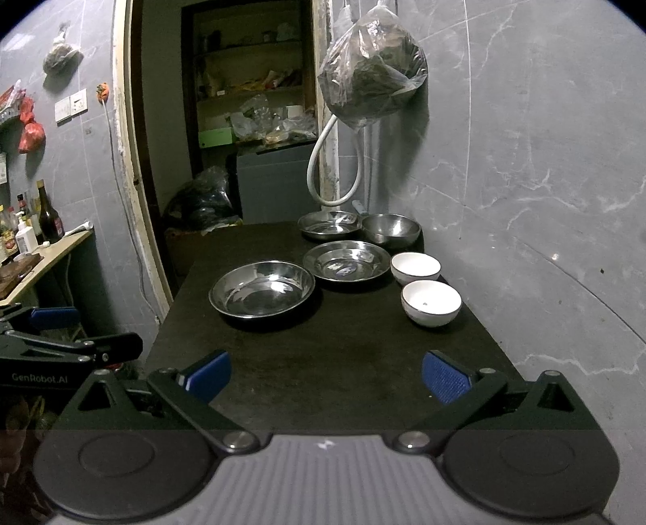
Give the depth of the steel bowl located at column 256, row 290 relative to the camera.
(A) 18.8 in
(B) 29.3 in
A
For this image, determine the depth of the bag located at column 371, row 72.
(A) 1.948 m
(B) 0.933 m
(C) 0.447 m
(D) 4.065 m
C
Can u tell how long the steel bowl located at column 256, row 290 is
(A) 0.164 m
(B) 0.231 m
A
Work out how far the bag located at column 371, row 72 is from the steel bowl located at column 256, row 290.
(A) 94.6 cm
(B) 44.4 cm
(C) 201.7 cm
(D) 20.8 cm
B
